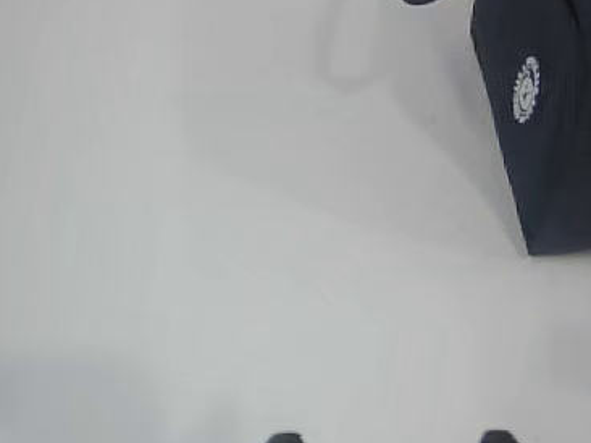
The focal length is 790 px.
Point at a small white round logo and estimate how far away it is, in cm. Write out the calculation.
Position in the image: (528, 78)
Opposite edges: (522, 122), (529, 58)
Size in the image = √((529 - 522)² + (122 - 58)²) = 64 px
Physical size ≈ 3.5 cm
Distance from the camera = focal length · physical size / size in the image = 790 · 3.5 / 64 = 43.2 cm
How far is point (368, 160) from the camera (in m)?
0.500
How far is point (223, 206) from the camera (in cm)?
49.0
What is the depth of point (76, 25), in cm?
61.4
